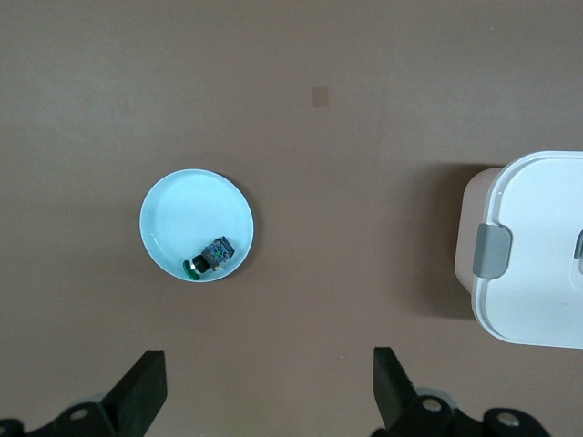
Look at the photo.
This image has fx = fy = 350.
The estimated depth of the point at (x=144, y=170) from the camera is 57.0 centimetres.
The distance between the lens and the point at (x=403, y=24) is 51.2 centimetres.
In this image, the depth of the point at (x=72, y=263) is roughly 60.5 centimetres.
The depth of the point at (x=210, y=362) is 62.5 centimetres.
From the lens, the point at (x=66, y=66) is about 54.7 centimetres away.
